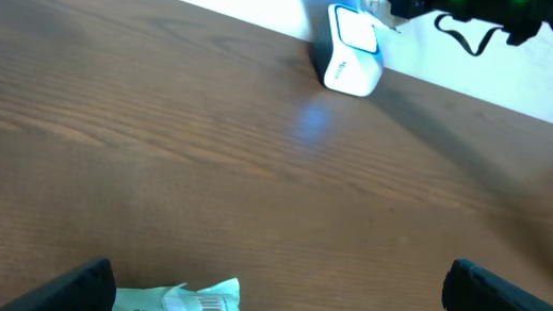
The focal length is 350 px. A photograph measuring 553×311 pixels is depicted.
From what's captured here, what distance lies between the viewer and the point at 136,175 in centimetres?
27.8

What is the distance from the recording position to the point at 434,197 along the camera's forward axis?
41.7 centimetres

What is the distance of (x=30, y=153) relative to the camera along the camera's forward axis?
25.4cm

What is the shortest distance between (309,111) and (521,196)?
0.35 metres

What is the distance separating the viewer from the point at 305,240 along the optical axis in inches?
11.67

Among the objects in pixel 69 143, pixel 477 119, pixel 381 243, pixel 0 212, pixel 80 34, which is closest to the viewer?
pixel 0 212

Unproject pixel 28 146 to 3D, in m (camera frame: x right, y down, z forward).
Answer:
(-0.186, -0.007, 0.257)

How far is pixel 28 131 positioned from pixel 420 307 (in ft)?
1.15

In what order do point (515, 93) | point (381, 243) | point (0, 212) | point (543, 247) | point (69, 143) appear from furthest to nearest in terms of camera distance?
point (515, 93) > point (543, 247) > point (381, 243) > point (69, 143) > point (0, 212)

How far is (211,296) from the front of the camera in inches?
8.42

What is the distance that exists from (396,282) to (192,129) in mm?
236

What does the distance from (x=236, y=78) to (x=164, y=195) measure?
20.8cm

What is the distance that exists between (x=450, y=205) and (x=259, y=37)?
1.188 ft

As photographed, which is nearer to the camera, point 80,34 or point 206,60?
point 80,34

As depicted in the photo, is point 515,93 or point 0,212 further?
point 515,93

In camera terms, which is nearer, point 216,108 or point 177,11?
point 216,108

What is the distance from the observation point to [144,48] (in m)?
0.40

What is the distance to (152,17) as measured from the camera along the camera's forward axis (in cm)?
46.0

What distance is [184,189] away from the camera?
28.6 centimetres

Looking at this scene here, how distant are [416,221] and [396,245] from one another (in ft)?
0.17

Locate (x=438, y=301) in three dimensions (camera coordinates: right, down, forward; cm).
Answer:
(14.4, 13.0, 30.5)

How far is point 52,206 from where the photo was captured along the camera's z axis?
233mm

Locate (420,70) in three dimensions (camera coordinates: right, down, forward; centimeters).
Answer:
(28.1, -16.6, 67.4)
